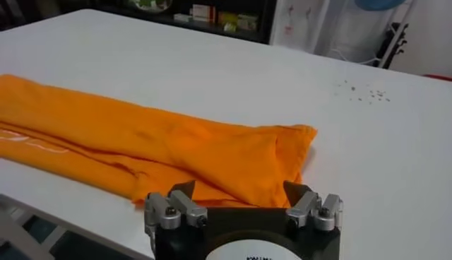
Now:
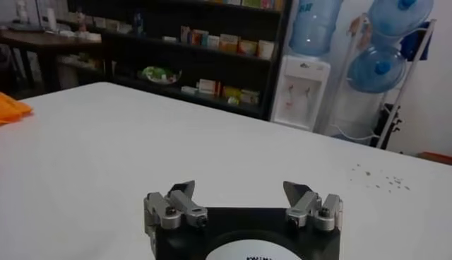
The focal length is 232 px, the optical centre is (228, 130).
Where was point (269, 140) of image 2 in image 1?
[260, 62]
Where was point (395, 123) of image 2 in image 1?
[399, 44]
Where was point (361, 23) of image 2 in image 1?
out of view
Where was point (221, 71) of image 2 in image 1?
out of view
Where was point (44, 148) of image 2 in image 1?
[42, 77]
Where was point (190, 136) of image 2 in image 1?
[182, 60]
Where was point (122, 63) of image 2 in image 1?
out of view
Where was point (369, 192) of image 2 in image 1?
[350, 104]
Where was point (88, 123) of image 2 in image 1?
[80, 53]
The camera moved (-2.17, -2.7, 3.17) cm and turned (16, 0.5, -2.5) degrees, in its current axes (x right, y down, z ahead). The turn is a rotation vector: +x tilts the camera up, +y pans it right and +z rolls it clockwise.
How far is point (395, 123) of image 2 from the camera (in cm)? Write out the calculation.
Match in image 1: (399, 44)
Lens distortion: small
Corrected for the turn = (399, 44) rotated by (-16, -0.5, 2.5) degrees = (389, 120)
Disparity in x = 389 − 395 = -6 px, too small to triangulate
Estimated depth ≈ 161.2 cm
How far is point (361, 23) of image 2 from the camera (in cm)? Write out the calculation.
Match in image 1: out of view, so can't triangulate
Estimated depth ≈ 131.9 cm
